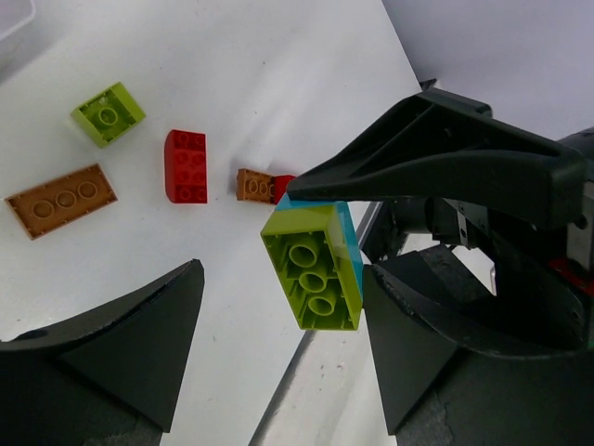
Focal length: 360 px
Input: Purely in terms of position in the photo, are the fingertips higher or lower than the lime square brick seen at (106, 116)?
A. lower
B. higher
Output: A. lower
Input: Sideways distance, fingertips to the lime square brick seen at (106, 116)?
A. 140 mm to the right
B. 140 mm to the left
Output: B. 140 mm to the left
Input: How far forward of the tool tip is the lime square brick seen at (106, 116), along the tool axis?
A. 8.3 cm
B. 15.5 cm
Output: B. 15.5 cm
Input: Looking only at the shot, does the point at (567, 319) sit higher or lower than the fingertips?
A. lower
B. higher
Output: A. lower
